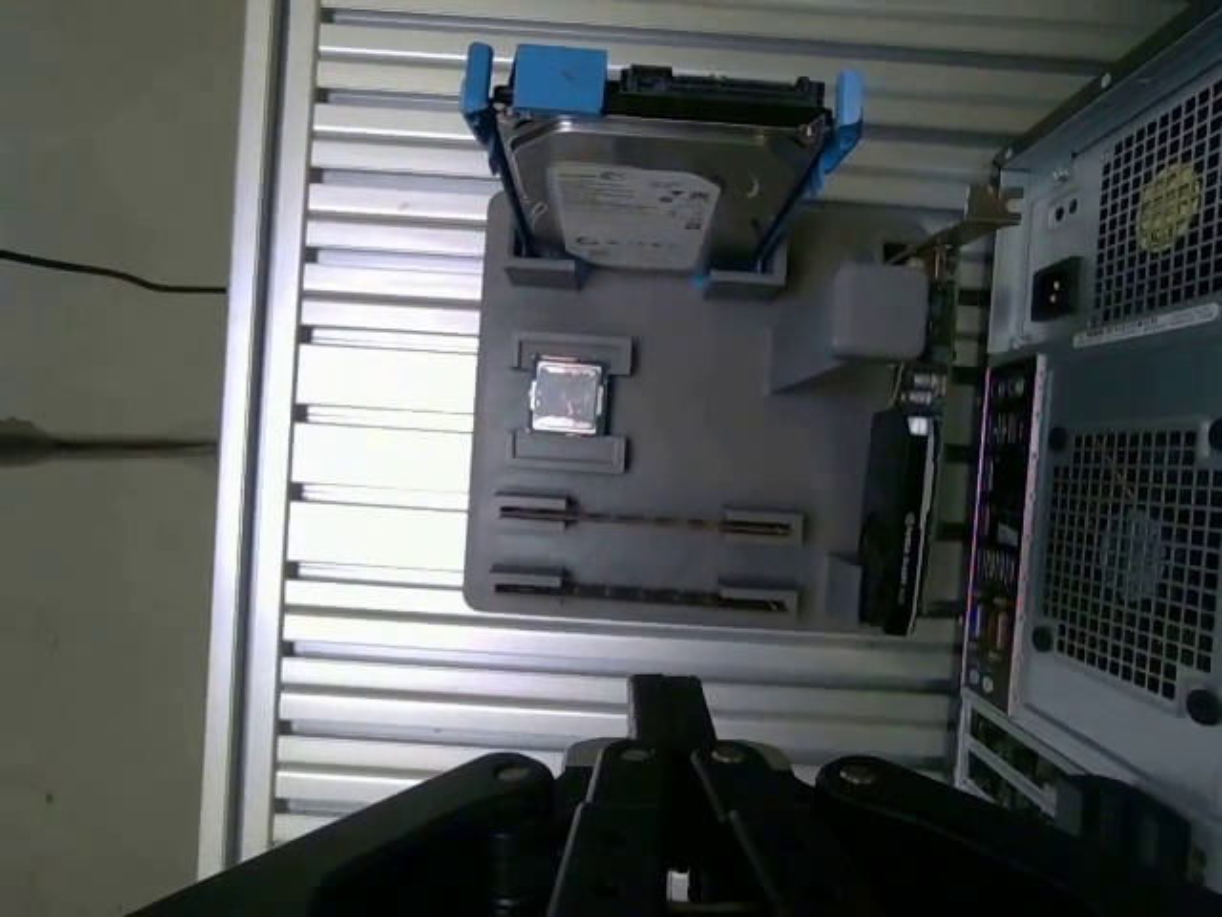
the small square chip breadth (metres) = 0.035
